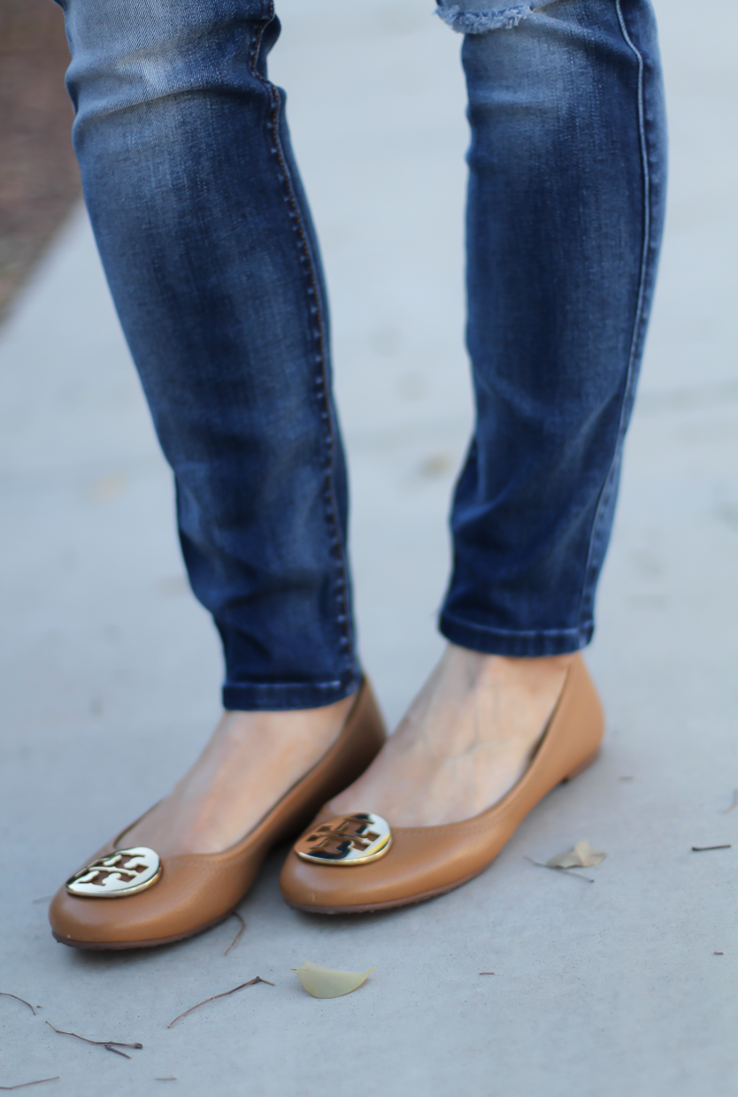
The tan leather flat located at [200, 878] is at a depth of 30.2 inches.
